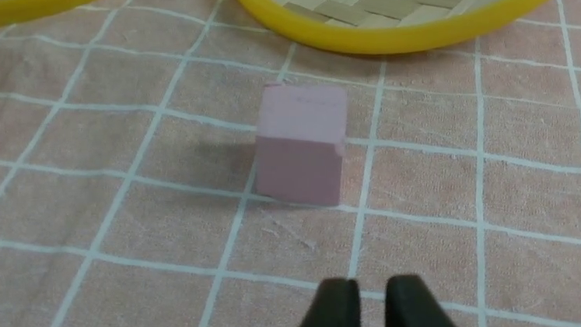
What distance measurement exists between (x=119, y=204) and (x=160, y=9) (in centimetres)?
14.0

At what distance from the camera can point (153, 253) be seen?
0.268 metres

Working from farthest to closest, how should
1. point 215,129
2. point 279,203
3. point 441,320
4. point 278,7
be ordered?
1. point 278,7
2. point 215,129
3. point 279,203
4. point 441,320

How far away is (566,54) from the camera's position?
14.16 inches

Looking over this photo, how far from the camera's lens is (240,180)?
296mm

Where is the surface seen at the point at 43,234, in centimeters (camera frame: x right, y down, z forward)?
(-9.2, 2.7, 27.5)

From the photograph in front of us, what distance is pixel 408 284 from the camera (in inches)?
4.37

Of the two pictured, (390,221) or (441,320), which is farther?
(390,221)

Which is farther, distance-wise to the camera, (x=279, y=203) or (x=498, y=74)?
(x=498, y=74)

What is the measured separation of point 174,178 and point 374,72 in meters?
0.115

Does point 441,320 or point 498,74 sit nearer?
point 441,320

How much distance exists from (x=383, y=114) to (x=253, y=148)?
0.063m

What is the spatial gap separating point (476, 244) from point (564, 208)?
0.044m

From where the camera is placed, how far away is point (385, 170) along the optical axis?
29.9 cm

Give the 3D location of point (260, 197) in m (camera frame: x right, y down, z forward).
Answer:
(-0.012, 0.014, 0.288)

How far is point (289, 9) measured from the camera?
14.88 inches

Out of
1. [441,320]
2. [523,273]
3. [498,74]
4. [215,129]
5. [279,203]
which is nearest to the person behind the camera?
[441,320]

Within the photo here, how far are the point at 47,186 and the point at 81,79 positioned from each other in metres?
0.069

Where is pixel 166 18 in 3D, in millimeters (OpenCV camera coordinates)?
(-66, -77, 378)

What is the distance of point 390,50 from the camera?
33.9cm

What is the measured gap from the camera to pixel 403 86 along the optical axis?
339mm

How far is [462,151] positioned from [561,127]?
0.173 ft

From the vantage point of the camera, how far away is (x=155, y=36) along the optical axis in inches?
14.40
